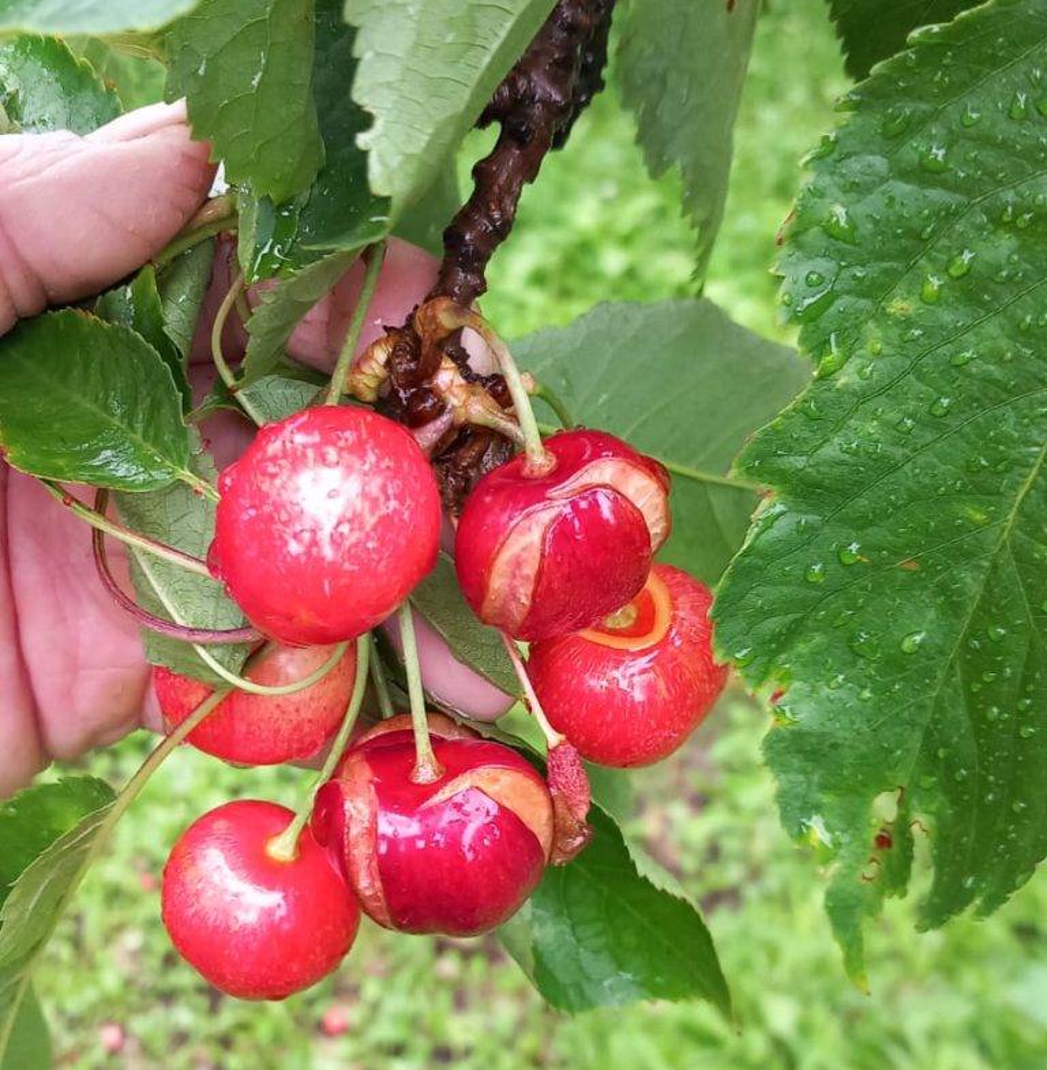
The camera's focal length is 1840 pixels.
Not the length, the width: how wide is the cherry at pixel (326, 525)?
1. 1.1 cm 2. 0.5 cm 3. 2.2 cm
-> 3
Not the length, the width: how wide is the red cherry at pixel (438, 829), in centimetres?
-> 2.3 cm
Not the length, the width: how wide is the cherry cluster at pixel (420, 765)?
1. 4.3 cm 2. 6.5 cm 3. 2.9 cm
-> 2
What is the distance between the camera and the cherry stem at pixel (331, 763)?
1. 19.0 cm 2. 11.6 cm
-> 1
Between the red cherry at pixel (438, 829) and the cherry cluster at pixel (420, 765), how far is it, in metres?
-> 0.007 m
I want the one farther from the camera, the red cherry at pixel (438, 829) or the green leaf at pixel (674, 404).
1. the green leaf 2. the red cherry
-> 1
